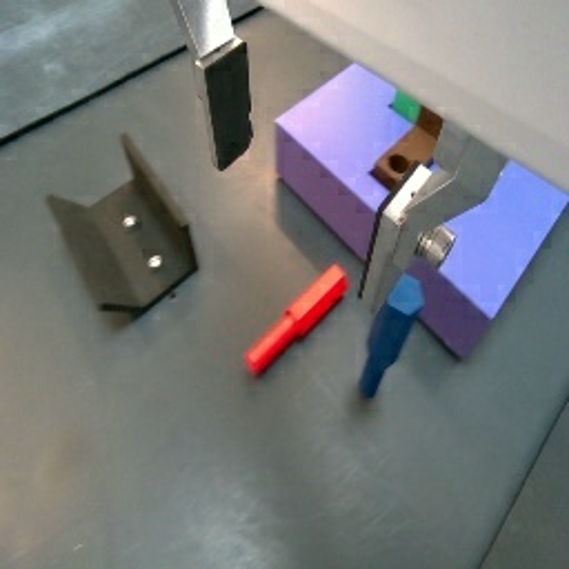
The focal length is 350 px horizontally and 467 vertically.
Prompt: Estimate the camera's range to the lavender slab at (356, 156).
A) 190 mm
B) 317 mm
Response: B)

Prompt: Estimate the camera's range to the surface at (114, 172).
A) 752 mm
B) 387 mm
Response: B)

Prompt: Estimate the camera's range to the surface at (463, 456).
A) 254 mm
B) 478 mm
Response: A)

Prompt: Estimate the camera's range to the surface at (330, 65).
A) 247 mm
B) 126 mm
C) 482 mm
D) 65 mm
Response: C)

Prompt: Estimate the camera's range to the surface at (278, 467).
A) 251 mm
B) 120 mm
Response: A)

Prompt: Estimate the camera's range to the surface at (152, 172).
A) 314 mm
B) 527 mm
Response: A)

